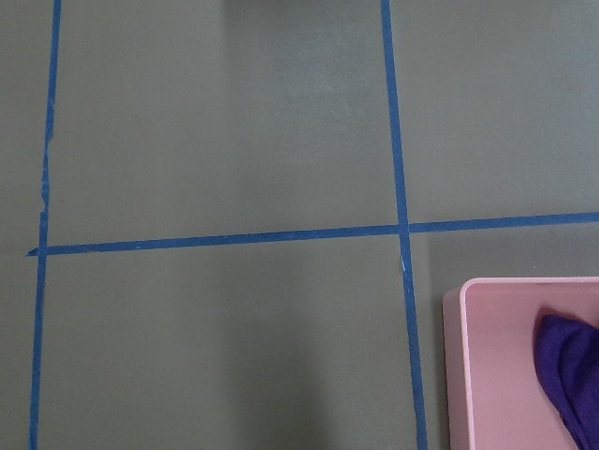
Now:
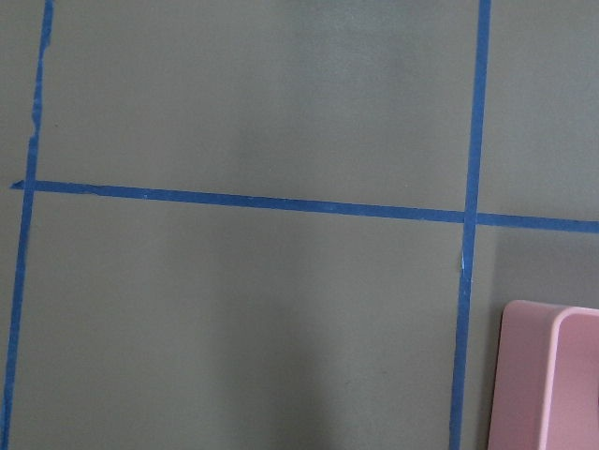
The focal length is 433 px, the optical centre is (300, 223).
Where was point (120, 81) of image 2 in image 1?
[111, 158]
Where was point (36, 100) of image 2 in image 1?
[44, 182]
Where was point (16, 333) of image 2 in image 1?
[37, 378]
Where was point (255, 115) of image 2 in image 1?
[221, 171]
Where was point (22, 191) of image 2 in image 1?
[37, 257]
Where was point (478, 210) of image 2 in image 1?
[409, 221]
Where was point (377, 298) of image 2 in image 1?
[338, 305]
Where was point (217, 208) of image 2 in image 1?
[199, 249]
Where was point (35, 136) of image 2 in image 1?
[45, 211]
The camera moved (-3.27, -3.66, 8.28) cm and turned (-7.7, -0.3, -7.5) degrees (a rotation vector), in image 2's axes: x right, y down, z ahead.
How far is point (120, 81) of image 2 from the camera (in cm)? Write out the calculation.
Match in image 1: (111, 158)
Lens distortion: small
With the camera's turn undone = (111, 158) rotated by (7.7, 0.3, 7.5) degrees = (122, 72)
Disparity in y = 72 - 81 = -9 px, too small to triangulate
Depth by eye ~ 40.5 cm
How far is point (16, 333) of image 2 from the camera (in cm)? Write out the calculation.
Match in image 1: (37, 378)
Lens distortion: small
With the camera's turn undone = (37, 378) rotated by (7.7, 0.3, 7.5) degrees = (35, 281)
Disparity in y = 281 - 333 = -52 px
Pixels from centre = 281 - 223 = 58 px
Depth = (focal length * move down - pixels from centre * move ahead) / disparity = (433 * (-3.66) - 58 * 8.28) / (-52) = (-1584.78 - 480.24) / (-52) = -2065.02 / (-52) = 39.7 cm
